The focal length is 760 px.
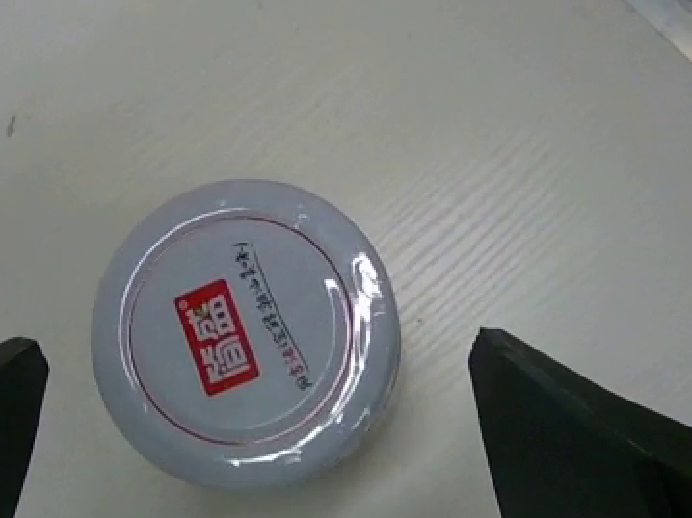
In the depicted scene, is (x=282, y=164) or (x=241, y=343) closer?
(x=241, y=343)

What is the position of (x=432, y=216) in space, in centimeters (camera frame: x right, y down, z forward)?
(2.7, -1.4, 24.5)

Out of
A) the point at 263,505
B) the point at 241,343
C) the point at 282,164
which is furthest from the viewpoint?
the point at 282,164

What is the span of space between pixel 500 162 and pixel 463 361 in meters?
0.065

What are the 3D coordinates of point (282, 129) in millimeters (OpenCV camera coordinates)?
(-22, -43, 255)

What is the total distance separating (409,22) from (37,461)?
191 mm

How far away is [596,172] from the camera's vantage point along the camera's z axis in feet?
0.802

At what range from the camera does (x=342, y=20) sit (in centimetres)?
26.1

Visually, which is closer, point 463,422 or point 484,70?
point 463,422

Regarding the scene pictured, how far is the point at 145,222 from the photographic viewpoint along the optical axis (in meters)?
0.151

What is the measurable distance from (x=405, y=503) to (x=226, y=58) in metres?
0.158

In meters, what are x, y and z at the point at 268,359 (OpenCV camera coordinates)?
(-0.015, 0.019, 0.144)

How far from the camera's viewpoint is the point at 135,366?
0.477 ft

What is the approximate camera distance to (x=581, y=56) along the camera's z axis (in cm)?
25.3

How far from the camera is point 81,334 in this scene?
0.804 ft

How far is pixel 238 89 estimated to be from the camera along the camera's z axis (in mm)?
259

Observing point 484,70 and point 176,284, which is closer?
point 176,284

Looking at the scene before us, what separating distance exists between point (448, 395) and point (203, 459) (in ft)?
0.356

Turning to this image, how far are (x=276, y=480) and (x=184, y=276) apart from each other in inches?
1.69

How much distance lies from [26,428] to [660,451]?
10.5cm

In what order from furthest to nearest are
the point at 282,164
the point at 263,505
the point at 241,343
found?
the point at 282,164 → the point at 263,505 → the point at 241,343

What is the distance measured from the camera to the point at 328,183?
25.0 centimetres

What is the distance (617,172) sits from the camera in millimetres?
244
